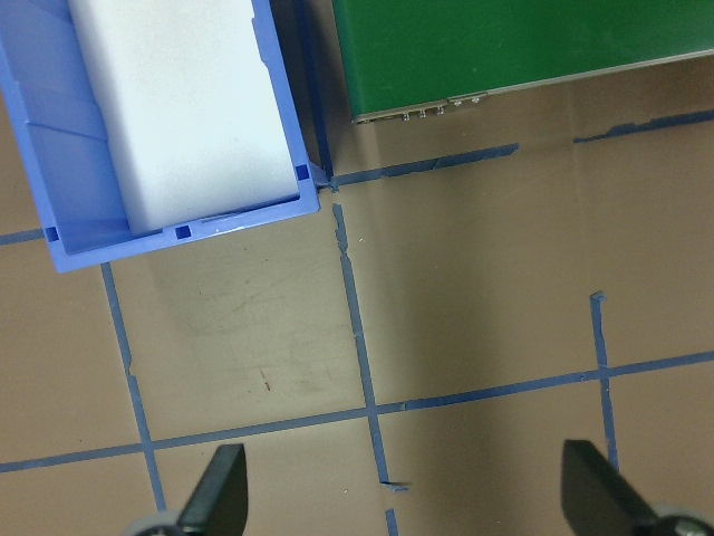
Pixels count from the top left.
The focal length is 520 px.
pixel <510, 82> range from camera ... 41.7 cm
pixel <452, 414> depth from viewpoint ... 54.2 cm
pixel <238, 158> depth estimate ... 49.2 cm
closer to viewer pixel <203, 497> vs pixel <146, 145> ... pixel <203, 497>
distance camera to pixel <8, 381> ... 55.0 cm
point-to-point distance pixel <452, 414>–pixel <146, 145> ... 40.8 cm
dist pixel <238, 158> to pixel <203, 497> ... 41.7 cm
